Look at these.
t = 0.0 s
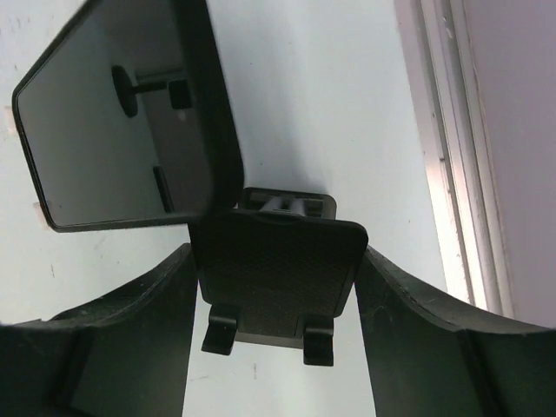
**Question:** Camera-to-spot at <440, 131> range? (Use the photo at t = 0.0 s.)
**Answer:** Around 27.7 centimetres.

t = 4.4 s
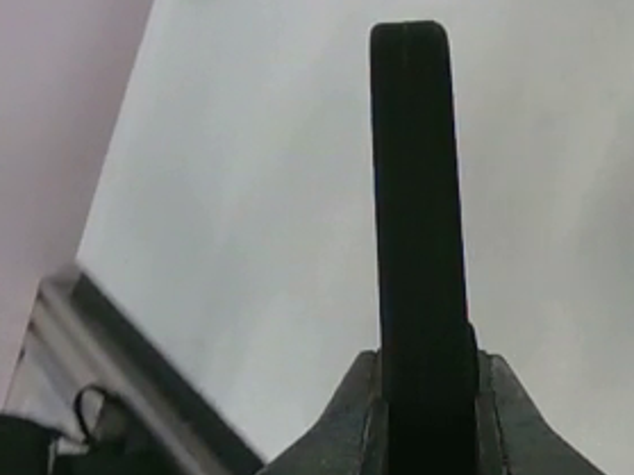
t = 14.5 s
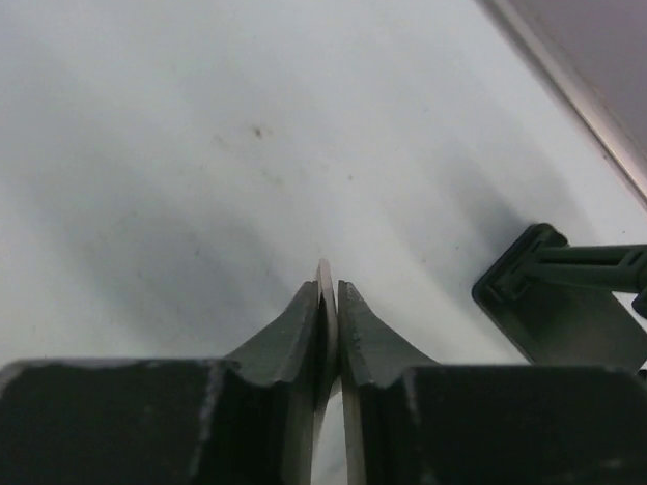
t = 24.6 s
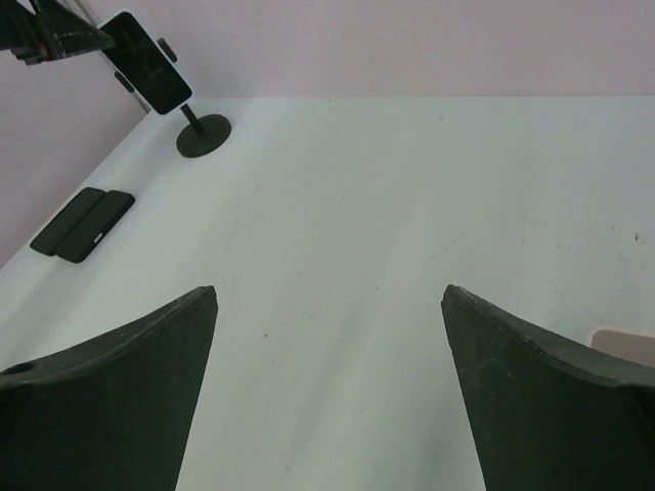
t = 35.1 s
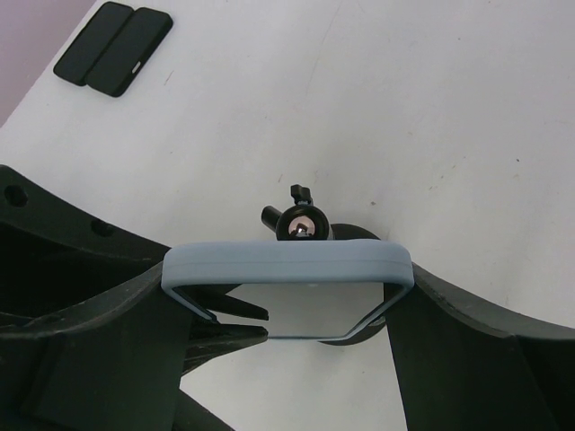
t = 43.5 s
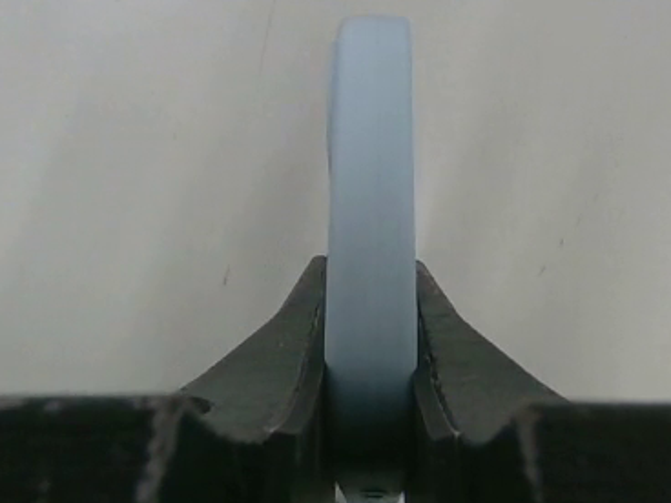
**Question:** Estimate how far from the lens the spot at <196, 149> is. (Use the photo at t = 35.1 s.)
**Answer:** 43.3 centimetres or so.

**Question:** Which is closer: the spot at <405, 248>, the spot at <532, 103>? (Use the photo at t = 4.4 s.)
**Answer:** The nearer one is the spot at <405, 248>.

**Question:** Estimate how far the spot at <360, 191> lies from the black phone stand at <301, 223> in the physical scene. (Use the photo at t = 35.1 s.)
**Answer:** It comes to 19.8 centimetres.

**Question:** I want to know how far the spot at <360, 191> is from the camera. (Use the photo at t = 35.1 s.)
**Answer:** 36.0 centimetres, roughly.

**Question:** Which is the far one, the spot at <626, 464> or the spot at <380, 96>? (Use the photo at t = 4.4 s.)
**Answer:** Looks like the spot at <626, 464>.

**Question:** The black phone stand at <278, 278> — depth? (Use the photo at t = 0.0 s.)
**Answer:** About 14.2 centimetres.

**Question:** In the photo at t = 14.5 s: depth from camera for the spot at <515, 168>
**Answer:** Around 26.8 centimetres.

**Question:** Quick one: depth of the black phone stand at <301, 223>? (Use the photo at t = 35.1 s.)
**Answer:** It's roughly 17.5 centimetres from the lens.

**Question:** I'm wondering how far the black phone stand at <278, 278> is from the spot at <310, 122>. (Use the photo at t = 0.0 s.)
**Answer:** It comes to 14.5 centimetres.

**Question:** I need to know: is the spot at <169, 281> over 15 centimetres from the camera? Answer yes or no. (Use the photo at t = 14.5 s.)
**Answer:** yes

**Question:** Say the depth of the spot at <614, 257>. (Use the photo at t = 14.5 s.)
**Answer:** Close to 18.3 centimetres.

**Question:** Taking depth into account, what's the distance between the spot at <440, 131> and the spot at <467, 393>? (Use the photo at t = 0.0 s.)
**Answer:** 25.7 centimetres

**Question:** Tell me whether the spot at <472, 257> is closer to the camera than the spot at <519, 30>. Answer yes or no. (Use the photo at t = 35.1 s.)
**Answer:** yes

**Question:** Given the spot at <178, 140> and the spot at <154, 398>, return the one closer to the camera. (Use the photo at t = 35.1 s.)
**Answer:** Going with the spot at <154, 398>.

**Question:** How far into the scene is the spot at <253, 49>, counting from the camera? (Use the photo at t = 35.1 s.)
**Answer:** It's 46.4 centimetres away.

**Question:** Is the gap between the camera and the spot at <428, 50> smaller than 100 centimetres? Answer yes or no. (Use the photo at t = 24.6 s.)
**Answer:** yes

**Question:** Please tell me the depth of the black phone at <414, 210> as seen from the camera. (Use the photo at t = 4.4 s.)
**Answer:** Depth: 12.3 centimetres.

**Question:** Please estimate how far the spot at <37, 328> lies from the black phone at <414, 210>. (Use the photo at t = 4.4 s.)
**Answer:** The distance is about 79.1 centimetres.

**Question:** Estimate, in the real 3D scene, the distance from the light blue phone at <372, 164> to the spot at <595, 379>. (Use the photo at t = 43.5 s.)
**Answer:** I get 26.0 centimetres.

